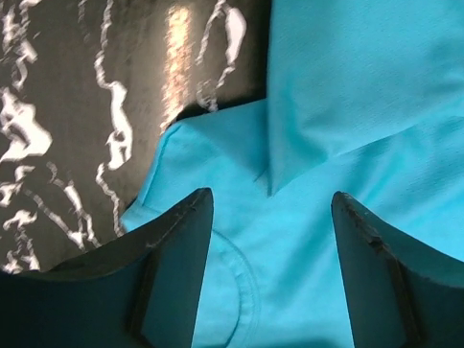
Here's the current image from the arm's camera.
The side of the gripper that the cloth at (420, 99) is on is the right.
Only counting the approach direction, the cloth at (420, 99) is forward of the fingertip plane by 5.8cm.
